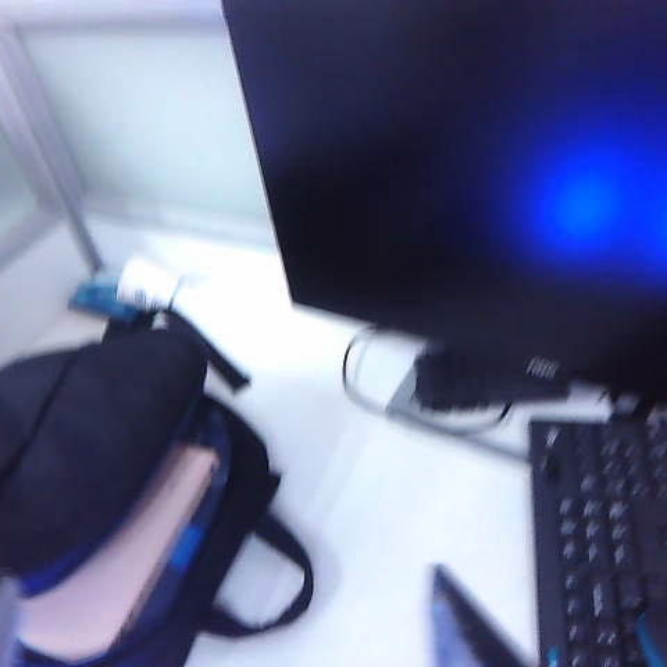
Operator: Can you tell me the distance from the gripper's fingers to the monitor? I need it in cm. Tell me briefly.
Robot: From the end effector fingertips to the monitor it is 42.6 centimeters.
